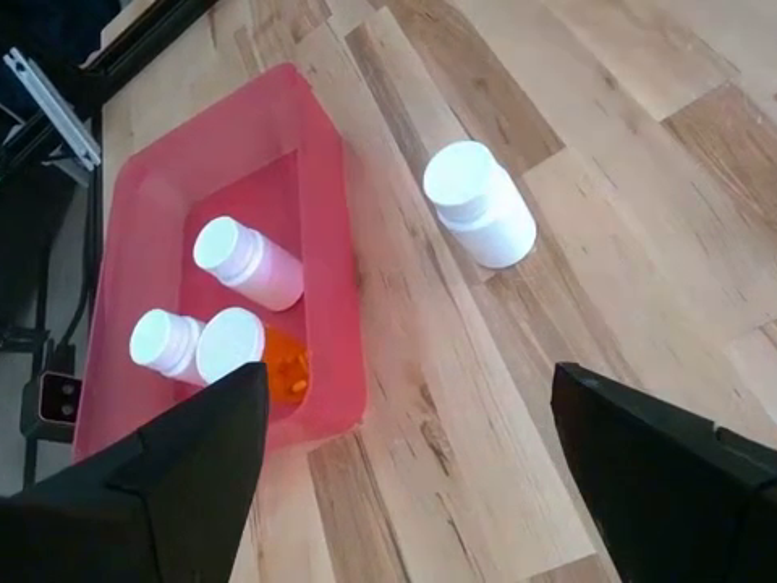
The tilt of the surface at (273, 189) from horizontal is 1 deg.
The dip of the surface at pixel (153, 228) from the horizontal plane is 89 deg.
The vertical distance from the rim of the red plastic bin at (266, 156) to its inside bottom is 6.6 centimeters.
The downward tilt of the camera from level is 53 deg.
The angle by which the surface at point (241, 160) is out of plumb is 4 deg.
